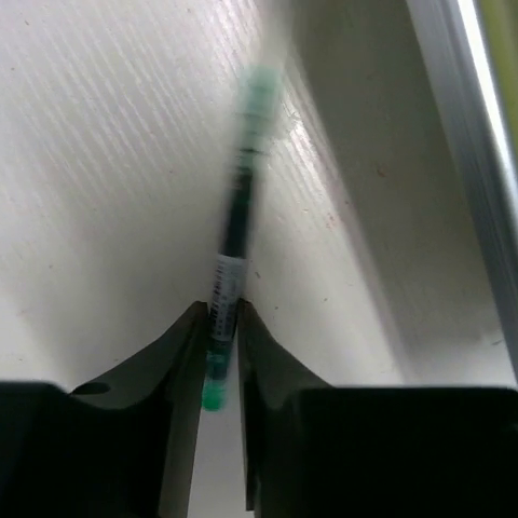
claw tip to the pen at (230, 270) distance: 1.8 centimetres
